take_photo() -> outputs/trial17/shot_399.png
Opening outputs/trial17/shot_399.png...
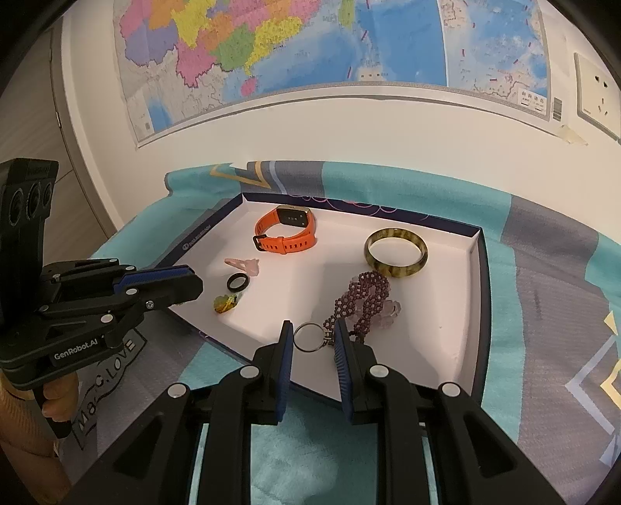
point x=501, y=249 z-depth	19 cm
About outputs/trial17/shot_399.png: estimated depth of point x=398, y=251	22 cm
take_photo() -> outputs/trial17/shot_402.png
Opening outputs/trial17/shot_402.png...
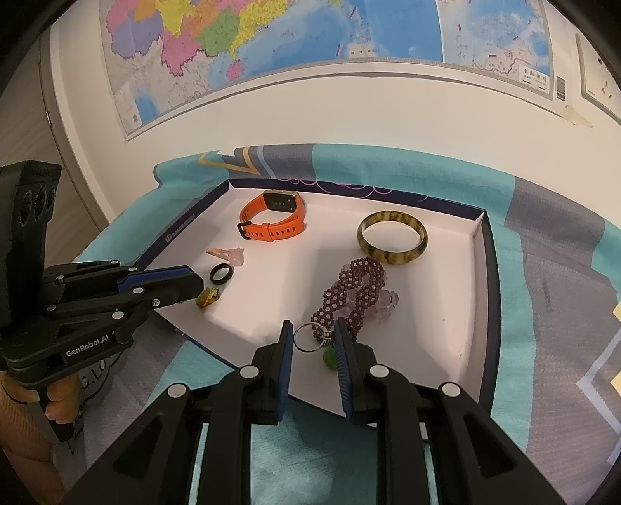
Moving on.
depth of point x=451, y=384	7 cm
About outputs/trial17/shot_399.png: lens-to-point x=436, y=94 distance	19 cm
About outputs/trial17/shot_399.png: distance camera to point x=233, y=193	41 cm
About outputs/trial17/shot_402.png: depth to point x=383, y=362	13 cm
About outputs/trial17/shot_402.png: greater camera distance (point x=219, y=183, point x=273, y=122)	point x=219, y=183
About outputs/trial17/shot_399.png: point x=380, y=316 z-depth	16 cm
